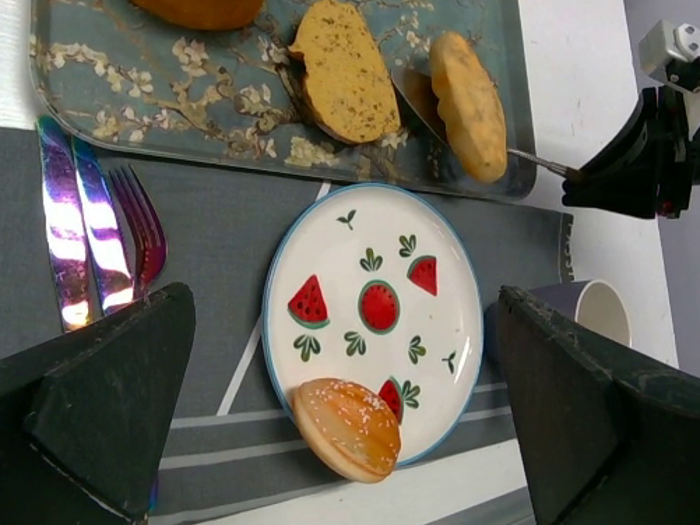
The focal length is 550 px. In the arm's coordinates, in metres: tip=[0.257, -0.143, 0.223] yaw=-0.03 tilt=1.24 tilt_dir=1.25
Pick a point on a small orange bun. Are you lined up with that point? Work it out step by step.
Small orange bun: at (347, 425)
Where the gripper would land, going straight down: (122, 336)
Offset right in the picture ≈ 0.119 m
Offset up in the picture ≈ -0.048 m
Picture right, in the arm's axes = (cos(yaw), sin(yaw)) = (cos(-0.03), sin(-0.03)) = (1.000, -0.030)
Picture up, in the arm's axes = (-sin(yaw), cos(yaw)) = (0.030, 1.000)
Move = offset right × picture right + offset up × picture up = 0.119 × (1.000, -0.030) + (-0.048) × (0.030, 1.000) = (0.118, -0.052) m
New position = tip + move = (0.257, -0.143) + (0.118, -0.052) = (0.375, -0.195) m
Distance to move = √(0.118² + (-0.052)²) = 0.129 m
Lined up (within 0.02 m)? 0.129 ≥ 0.02, so no
